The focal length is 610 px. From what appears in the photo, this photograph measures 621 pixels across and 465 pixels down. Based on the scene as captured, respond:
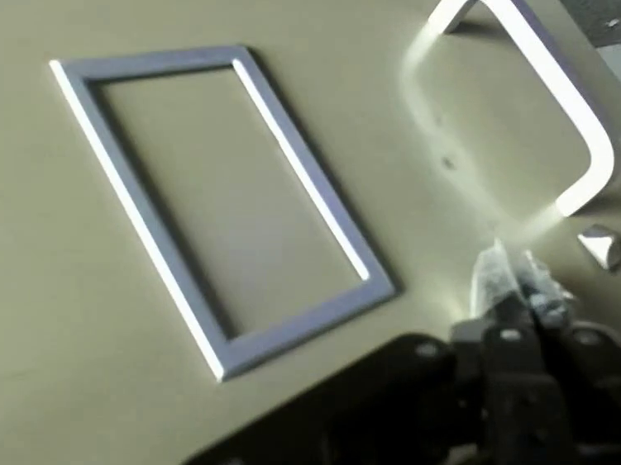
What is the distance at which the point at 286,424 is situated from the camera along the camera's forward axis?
9.8 cm

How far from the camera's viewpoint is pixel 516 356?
11.5cm

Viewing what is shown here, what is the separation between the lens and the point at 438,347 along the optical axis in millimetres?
118

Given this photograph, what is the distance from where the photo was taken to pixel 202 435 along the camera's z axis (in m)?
0.160

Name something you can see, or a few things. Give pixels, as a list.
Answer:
- small lock knob (602, 249)
- curved handle (552, 75)
